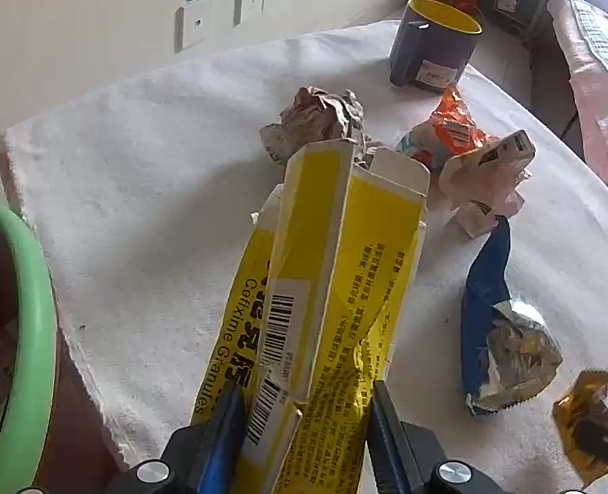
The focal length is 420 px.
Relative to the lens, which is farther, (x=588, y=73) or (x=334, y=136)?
(x=588, y=73)

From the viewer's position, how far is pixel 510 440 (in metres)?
0.208

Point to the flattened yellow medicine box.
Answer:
(330, 310)

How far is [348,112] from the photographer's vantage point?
259 mm

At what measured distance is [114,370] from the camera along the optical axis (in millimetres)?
194

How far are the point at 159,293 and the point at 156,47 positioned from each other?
54.8 cm

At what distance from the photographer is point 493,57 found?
65.48 inches

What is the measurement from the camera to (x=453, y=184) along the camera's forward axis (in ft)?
0.930

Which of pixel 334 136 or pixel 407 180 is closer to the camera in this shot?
pixel 407 180

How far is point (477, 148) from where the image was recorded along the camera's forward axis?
269 mm

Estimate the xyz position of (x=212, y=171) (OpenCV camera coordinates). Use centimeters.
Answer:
(-6.5, -5.5, 29.2)

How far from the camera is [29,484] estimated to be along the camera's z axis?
0.455 feet

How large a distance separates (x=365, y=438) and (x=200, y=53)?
0.791m

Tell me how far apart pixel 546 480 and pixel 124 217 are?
31.8 cm

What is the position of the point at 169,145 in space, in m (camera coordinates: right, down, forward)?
(-0.102, -0.079, 0.302)

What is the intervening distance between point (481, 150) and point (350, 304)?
0.710ft

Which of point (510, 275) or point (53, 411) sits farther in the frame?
point (510, 275)

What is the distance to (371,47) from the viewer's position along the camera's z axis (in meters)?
0.454
